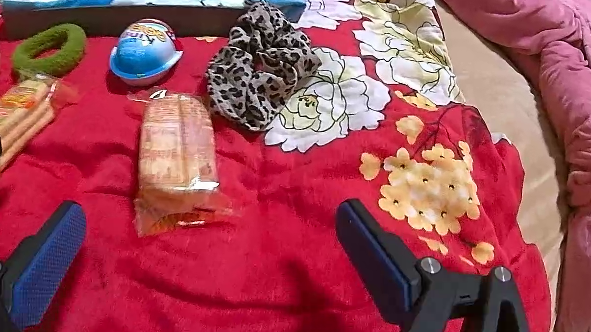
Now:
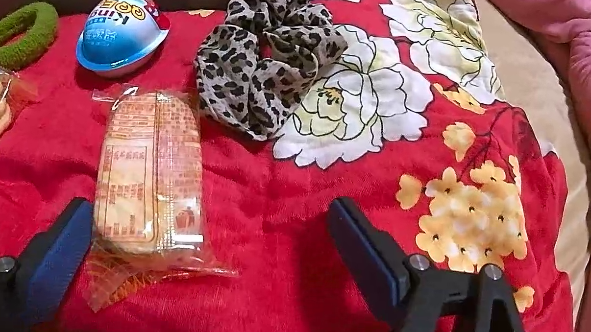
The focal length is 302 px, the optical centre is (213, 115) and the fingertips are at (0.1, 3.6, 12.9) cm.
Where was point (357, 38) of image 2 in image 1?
[330, 57]
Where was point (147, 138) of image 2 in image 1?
[175, 122]
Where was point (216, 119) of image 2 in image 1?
[222, 114]
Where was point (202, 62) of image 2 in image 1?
[211, 73]
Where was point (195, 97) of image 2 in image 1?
[206, 98]
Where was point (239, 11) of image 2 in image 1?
[239, 36]
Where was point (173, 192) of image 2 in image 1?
[196, 155]
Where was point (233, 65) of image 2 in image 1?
[235, 76]
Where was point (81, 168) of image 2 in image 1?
[119, 150]
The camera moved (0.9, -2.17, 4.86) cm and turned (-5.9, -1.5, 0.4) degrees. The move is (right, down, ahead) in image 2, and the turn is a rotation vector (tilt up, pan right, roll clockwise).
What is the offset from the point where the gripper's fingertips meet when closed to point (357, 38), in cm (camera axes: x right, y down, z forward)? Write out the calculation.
Same point in image 1: (330, 57)
Lens distortion: too large to triangulate
Estimated depth ≈ 17.2 cm
Right of the camera ≈ 9.2 cm
Down from the camera ≈ -4.9 cm
Offset = (right, down, depth) − fingertips = (9.2, -4.9, 17.2) − (0.1, 3.6, 12.9) = (9.1, -8.5, 4.3) cm
Between the fingers? no
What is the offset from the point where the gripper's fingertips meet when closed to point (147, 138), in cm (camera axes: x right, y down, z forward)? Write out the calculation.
Same point in image 1: (175, 122)
Lens distortion: small
Corrected for the turn = (175, 122) rotated by (5.9, 1.5, -0.4) degrees = (183, 91)
Parallax in y = 91 − 138 = -47 px
Pixels from centre = 91 − 115 = -24 px
Depth = (focal length × move down − pixels from centre × move ahead) ÷ parallax = (302 × (-2.17) − (-24) × 4.86) ÷ (-47) = (-655.34 − (-116.64)) ÷ (-47) = -538.7 ÷ (-47) = 11.5 cm
Right of the camera = (x − centre x) × depth ÷ focal length = (147 − 213) × 11.5 ÷ 302 = -2.5 cm
Down from the camera = (y − centre y) × depth ÷ focal length = (138 − 115) × 11.5 ÷ 302 = 0.9 cm
Offset = (right, down, depth) − fingertips = (-2.5, 0.9, 11.5) − (0.1, 3.6, 12.9) = (-2.6, -2.7, -1.4) cm
Between the fingers? no
